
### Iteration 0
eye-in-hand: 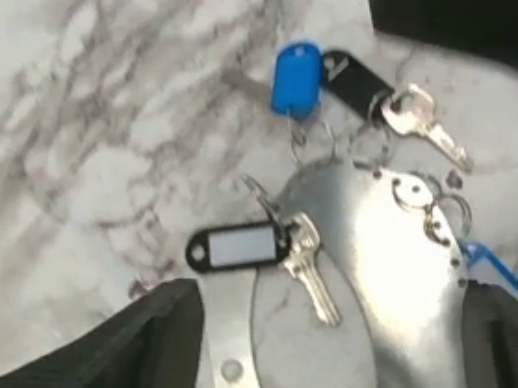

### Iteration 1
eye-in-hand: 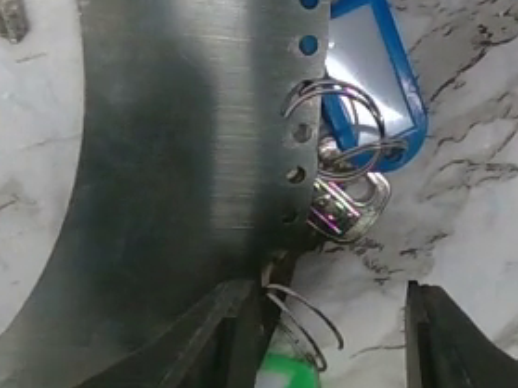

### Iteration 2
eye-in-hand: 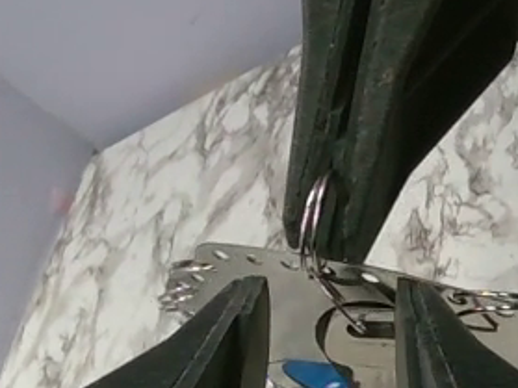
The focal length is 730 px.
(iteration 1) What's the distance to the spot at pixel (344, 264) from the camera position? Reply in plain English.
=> The spot at pixel (344, 264) is at a depth of 7.0 in.
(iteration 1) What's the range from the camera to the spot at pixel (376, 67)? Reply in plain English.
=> The distance between the lens and the spot at pixel (376, 67) is 6.4 in.

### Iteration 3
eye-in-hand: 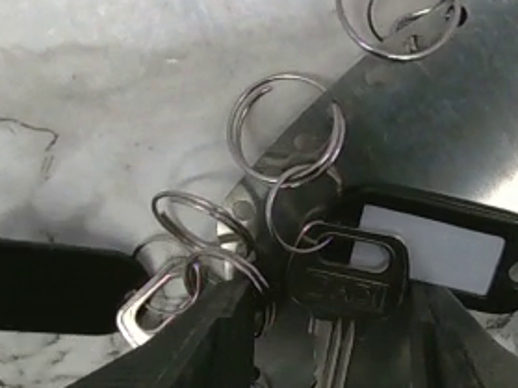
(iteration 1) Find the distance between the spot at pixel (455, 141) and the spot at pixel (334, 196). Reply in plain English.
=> distance from the spot at pixel (455, 141) to the spot at pixel (334, 196) is roughly 1.3 in
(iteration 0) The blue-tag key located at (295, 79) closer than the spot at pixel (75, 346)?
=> no
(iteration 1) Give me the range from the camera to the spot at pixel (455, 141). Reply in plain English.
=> The distance from the camera to the spot at pixel (455, 141) is 6.8 in.
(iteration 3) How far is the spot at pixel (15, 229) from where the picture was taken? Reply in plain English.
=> Relative to the camera, the spot at pixel (15, 229) sits at a depth of 6.7 in.
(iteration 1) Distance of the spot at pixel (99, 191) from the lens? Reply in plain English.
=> The depth of the spot at pixel (99, 191) is 6.4 in.
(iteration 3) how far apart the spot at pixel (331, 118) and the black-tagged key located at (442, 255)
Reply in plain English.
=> The 3D distance between the spot at pixel (331, 118) and the black-tagged key located at (442, 255) comes to 1.4 in.
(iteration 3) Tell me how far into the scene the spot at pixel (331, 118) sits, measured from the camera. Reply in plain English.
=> Relative to the camera, the spot at pixel (331, 118) sits at a depth of 5.8 in.
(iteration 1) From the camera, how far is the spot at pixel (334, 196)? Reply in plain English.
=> The spot at pixel (334, 196) appears at a camera distance of 6.7 in.
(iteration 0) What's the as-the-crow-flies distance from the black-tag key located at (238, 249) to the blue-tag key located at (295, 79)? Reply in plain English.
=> The real-world distance between the black-tag key located at (238, 249) and the blue-tag key located at (295, 79) is approximately 3.3 in.
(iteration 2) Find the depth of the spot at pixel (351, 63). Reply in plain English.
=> Measured from the camera, the spot at pixel (351, 63) is 5.8 in away.
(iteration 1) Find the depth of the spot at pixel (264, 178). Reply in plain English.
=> The distance from the camera to the spot at pixel (264, 178) is 6.6 in.
